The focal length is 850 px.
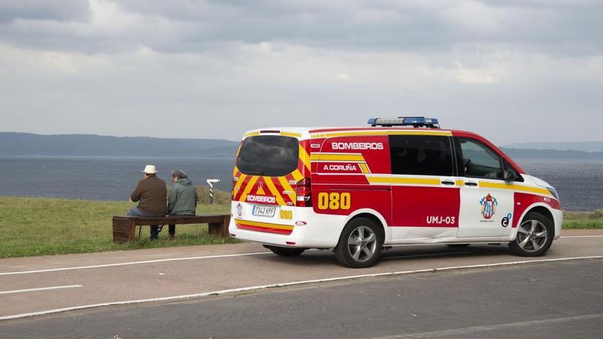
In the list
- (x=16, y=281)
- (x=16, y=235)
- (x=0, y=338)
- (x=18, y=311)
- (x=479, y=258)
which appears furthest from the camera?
(x=16, y=235)

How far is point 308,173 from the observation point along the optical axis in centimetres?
1186

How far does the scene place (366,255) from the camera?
12.4m

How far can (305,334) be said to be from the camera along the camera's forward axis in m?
7.80

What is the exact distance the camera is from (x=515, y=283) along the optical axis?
436 inches

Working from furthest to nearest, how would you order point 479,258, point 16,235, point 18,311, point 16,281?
point 16,235
point 479,258
point 16,281
point 18,311

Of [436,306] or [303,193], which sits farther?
[303,193]

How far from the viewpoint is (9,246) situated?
1515 centimetres

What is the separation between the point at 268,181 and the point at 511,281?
369 centimetres

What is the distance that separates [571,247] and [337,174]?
5705mm

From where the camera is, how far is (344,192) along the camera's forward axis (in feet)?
39.7

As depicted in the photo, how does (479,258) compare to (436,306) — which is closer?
(436,306)

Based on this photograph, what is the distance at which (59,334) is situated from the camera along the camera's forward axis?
7.71 meters

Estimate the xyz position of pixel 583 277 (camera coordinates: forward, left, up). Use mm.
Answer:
(11641, -3869, -1485)

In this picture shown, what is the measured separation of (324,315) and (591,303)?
319 centimetres

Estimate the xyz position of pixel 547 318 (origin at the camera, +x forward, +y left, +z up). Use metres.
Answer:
(8.73, -2.53, -1.53)

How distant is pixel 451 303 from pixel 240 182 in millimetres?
4531

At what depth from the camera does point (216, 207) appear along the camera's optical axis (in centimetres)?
3209

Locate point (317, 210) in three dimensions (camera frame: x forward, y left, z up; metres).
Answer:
(11.90, -0.23, -0.58)

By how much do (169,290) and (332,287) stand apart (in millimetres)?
2008

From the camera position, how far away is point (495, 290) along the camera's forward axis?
10508 mm

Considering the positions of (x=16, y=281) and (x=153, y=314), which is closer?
(x=153, y=314)

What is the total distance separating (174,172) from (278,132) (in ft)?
13.8
